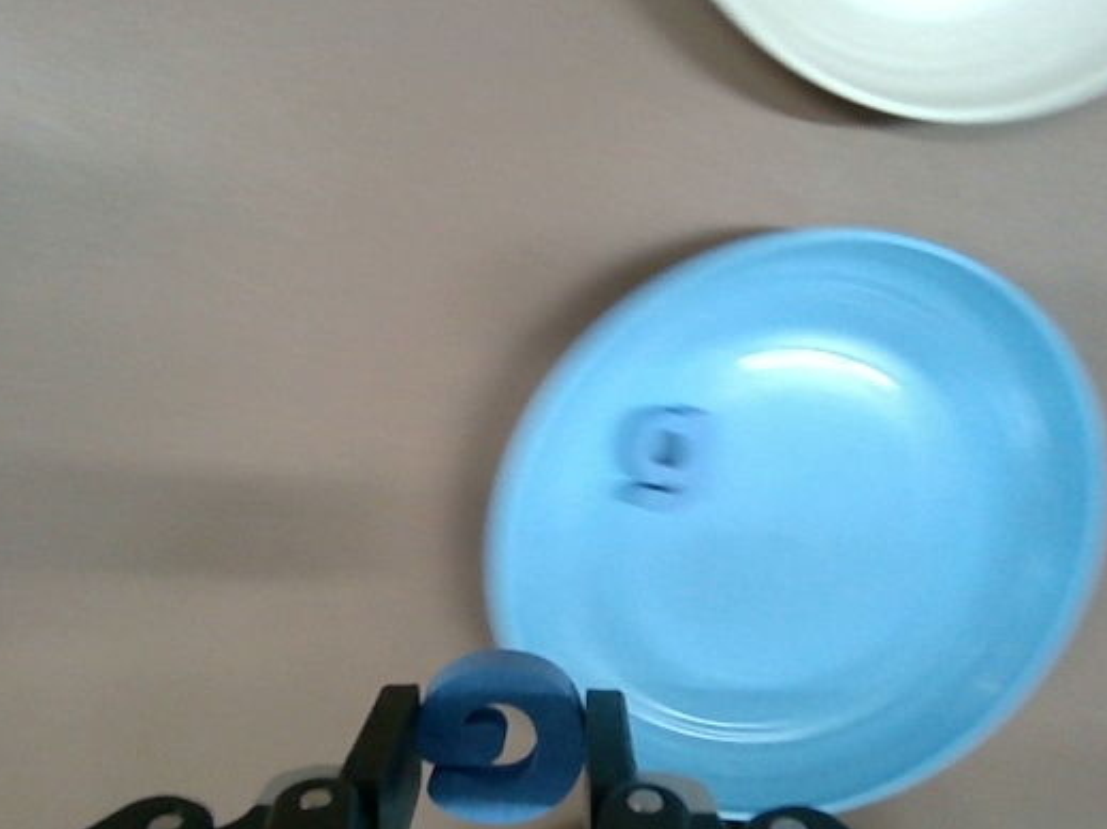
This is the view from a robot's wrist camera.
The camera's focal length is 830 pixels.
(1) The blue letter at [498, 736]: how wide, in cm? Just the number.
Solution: 3.0
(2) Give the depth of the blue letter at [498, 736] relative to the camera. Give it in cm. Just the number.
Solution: 14.8
